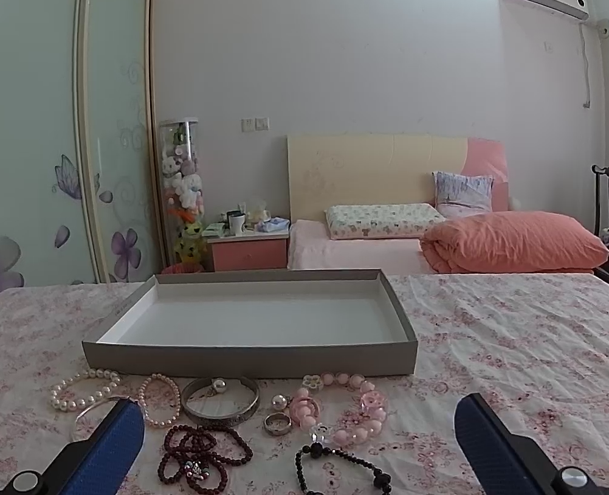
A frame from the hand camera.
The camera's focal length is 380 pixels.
The distance from the camera to the shallow grey tray located at x=253, y=364 comes out to 32 cm.
The straight-line distance between the pink quilt located at x=514, y=244 and the shallow grey tray located at x=253, y=364 is 118 cm.
The depth of the pink quilt located at x=514, y=244 is 119 cm.
Relative to the camera, the spot at pixel x=43, y=411 sits at a depth of 26 cm.
The camera's distance to the spot at pixel x=183, y=250 is greater than its distance to the spot at pixel x=470, y=336 by 189 cm.
When the spot at pixel x=590, y=406 and the spot at pixel x=416, y=213 are compared by camera distance, the farther is the spot at pixel x=416, y=213.
Measured from the camera, the spot at pixel x=328, y=72 is 223 cm away.
